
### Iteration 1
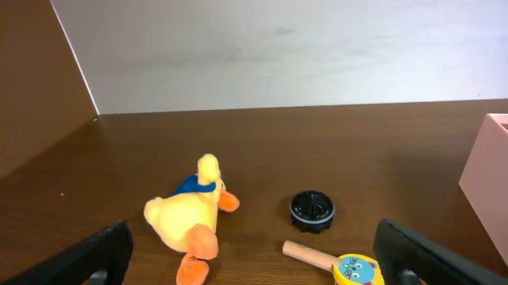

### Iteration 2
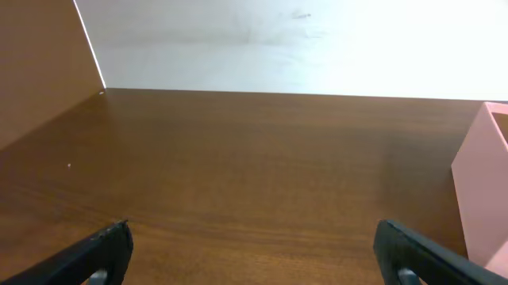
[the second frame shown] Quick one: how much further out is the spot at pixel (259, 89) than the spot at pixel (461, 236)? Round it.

~35 cm

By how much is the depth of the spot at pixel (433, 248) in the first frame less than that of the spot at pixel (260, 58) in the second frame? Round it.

52 cm

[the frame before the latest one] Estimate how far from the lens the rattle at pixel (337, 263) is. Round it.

~24 cm

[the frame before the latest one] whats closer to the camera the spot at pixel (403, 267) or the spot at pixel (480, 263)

The spot at pixel (403, 267)

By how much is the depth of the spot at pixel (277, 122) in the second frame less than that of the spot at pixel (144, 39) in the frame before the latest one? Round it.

9 cm

